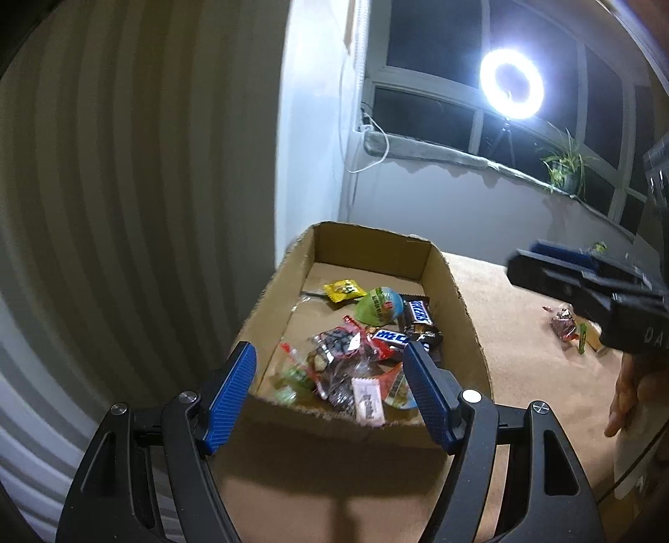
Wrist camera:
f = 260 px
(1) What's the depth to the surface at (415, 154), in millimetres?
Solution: approx. 717 mm
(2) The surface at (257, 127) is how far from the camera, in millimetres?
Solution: approx. 162 mm
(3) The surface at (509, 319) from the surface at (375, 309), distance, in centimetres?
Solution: approx. 20.7 cm
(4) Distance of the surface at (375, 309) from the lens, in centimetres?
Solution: approx. 26.7 cm
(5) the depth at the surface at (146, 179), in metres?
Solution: approx. 0.183 m
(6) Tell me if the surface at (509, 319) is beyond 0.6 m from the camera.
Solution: nope
